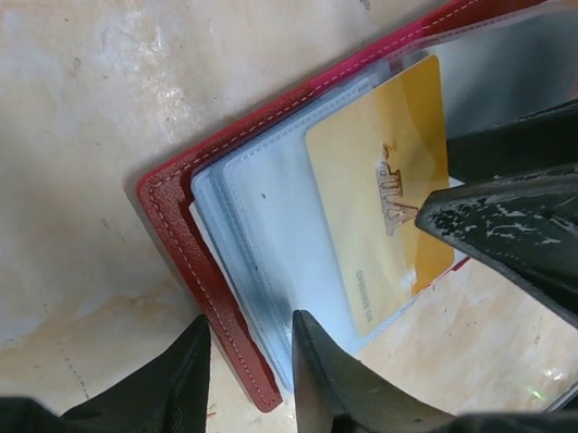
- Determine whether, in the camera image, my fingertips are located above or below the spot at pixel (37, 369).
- In the camera image, the fingertips are above the spot at pixel (37, 369).
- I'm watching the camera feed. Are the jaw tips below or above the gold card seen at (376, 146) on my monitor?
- In the picture, the jaw tips are below the gold card seen at (376, 146).
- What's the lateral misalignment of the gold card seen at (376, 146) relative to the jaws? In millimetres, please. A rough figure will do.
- The sideways correction needed to align the end effector with the gold card is 37 millimetres to the right.
